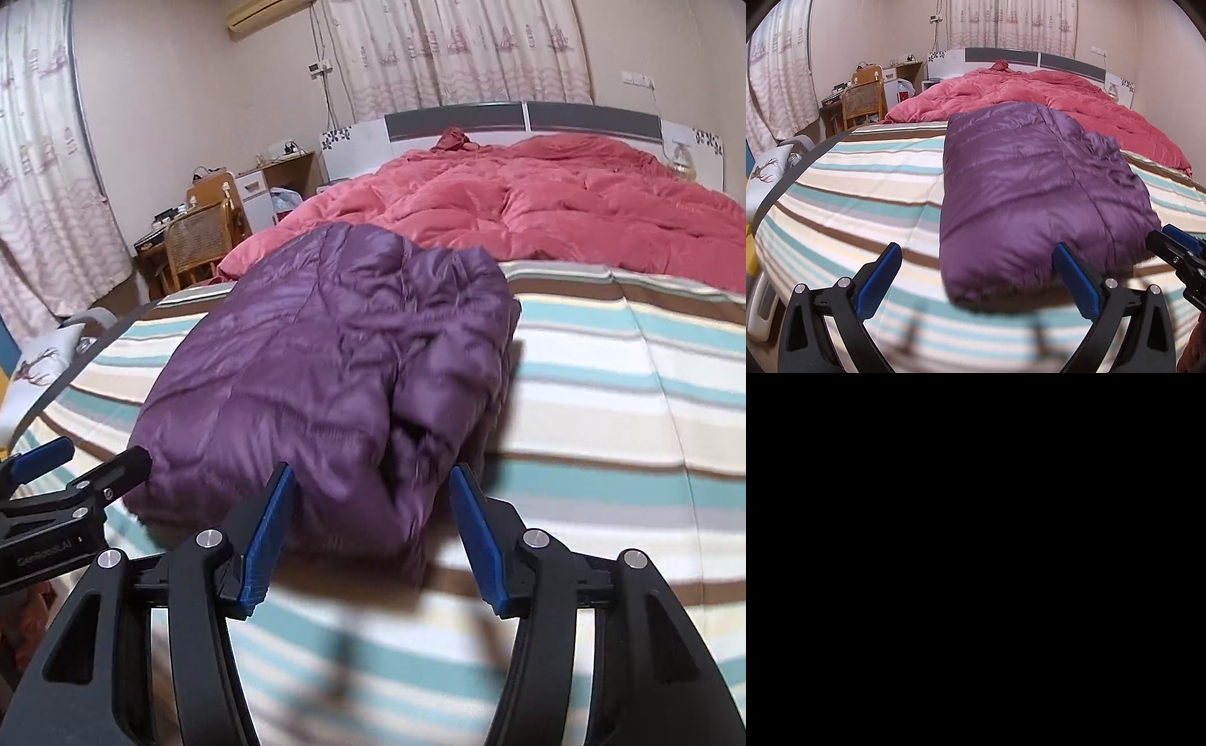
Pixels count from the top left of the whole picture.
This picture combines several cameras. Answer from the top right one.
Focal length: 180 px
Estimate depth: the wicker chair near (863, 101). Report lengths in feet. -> 3.6
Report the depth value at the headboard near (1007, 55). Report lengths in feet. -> 6.2
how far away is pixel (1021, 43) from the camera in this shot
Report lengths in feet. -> 5.9
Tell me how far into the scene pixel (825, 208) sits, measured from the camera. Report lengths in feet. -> 0.8
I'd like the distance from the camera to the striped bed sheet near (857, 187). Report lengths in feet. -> 1.0
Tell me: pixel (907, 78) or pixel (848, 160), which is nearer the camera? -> pixel (848, 160)
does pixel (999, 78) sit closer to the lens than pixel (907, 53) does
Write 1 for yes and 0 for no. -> 1
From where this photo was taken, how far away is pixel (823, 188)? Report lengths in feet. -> 1.0
